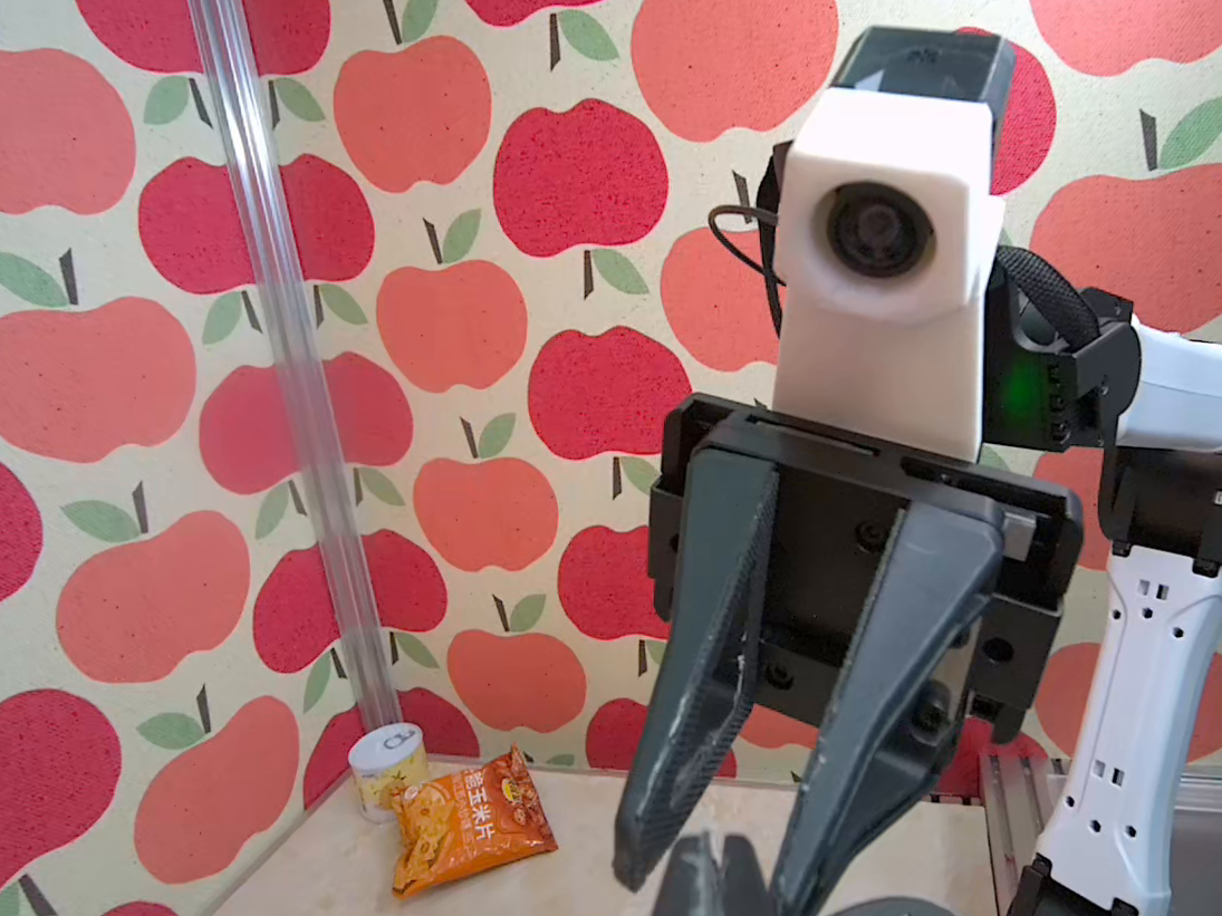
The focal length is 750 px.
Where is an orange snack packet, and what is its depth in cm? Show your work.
Pixel: (470, 816)
Edges: (441, 778), (476, 873)
Size in the image = √((476 − 441)² + (873 − 778)²) = 101 px
Real size ≈ 9.9 cm
Depth = focal length × real size ÷ size in the image = 750 × 9.9 ÷ 101 = 73.5 cm
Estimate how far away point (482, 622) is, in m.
0.909
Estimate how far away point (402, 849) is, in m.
0.754
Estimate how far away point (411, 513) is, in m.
0.899
